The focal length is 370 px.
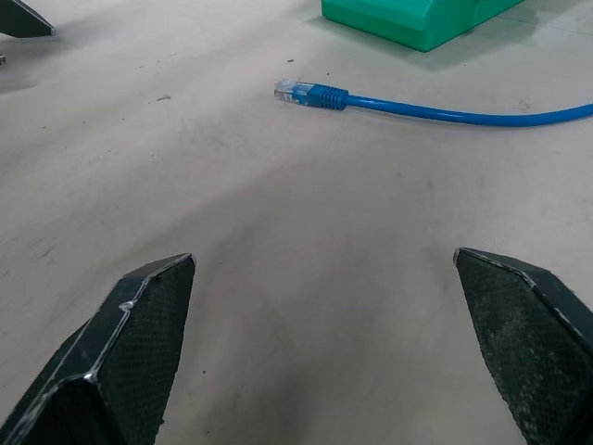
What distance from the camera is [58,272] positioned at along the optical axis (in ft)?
0.440

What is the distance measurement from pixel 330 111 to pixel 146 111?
10.3 centimetres

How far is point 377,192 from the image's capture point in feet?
0.472

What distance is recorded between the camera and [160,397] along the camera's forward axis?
0.245 feet

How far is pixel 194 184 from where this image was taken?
15.9 cm

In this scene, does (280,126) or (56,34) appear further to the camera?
(56,34)

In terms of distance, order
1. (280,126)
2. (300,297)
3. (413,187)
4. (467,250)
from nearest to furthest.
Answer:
(467,250), (300,297), (413,187), (280,126)

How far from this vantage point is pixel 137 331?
0.067m

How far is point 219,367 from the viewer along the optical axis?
0.103 meters

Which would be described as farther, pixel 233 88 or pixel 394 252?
pixel 233 88

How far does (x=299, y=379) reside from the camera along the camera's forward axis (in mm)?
99

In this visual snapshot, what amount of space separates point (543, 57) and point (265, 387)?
0.720 ft

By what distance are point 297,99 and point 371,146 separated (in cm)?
5.1

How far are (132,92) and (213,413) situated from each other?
0.195 m

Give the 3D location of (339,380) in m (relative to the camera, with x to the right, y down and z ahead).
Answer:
(0.013, 0.043, 0.099)

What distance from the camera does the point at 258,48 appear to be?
0.241m

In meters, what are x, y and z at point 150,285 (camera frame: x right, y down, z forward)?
(-0.029, 0.013, 0.075)

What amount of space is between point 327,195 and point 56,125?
165 millimetres

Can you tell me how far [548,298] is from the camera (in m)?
0.067

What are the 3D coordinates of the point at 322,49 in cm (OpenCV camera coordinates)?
(2.0, -10.9, 23.0)

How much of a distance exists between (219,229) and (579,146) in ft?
0.495

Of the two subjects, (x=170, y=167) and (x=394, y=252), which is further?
(x=170, y=167)

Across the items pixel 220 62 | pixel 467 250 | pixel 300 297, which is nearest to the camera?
pixel 467 250
